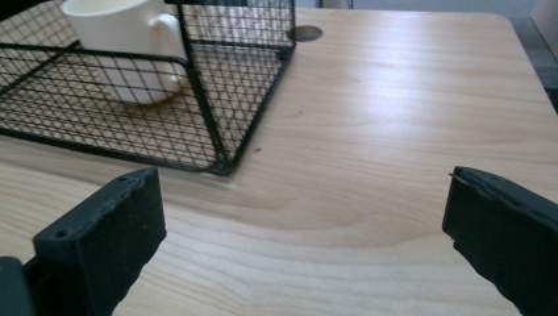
Of the basket located at 217,132 and the round dark grommet located at 307,33, the one sitting further away is the round dark grommet.
The mug located at 128,40 and the basket located at 217,132 sit about 12.8 centimeters from each other.
The depth of the mug located at 128,40 is 23.7 centimeters.
Looking at pixel 112,129 and pixel 224,275, the one further back is pixel 112,129.
